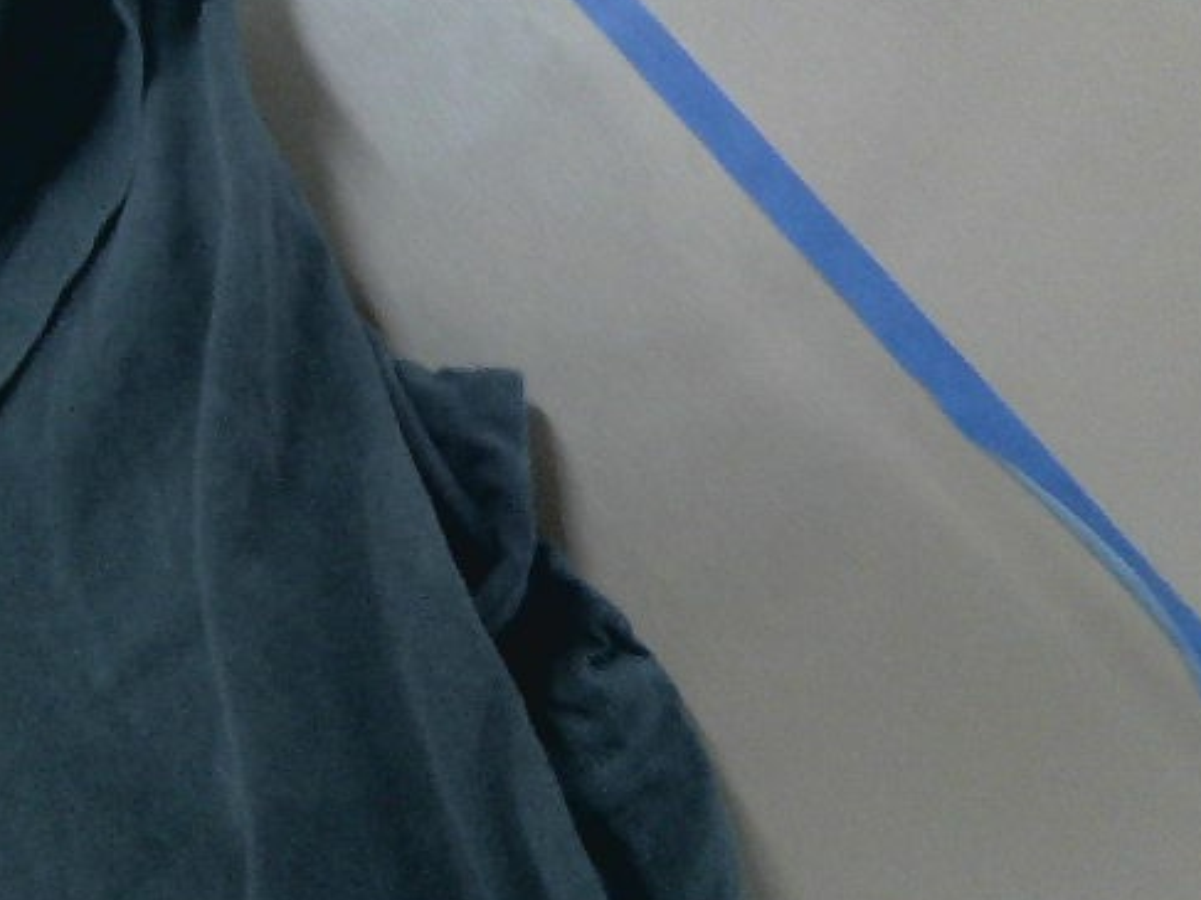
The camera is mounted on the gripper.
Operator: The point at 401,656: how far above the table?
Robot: 1.7 inches
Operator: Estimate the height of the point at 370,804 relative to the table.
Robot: 1.9 inches
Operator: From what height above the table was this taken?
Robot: 9.0 inches
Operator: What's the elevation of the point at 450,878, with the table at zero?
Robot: 1.9 inches
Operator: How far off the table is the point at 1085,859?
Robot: 0.0 inches
